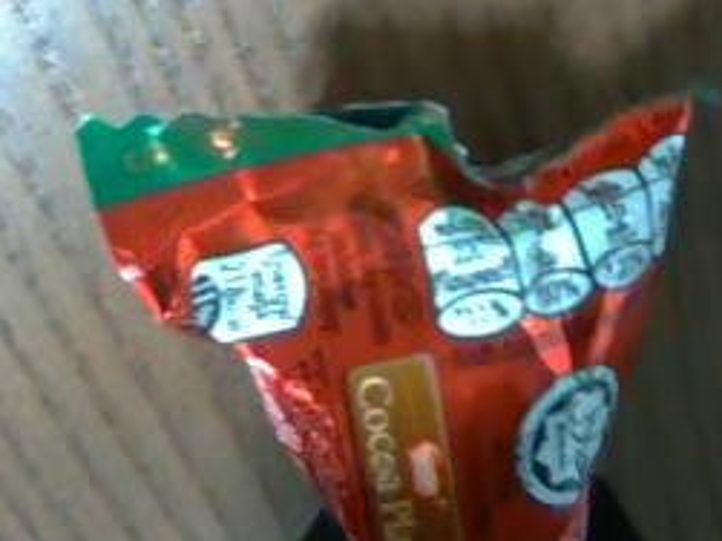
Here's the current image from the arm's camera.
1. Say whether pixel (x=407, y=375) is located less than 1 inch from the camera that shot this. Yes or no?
no
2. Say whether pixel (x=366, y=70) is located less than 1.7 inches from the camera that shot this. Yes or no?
no
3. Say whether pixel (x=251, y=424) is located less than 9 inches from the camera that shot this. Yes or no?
yes
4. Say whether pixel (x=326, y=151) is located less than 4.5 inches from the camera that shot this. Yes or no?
yes
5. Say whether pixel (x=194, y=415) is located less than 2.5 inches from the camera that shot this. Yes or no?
no
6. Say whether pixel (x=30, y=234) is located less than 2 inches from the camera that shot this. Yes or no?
no
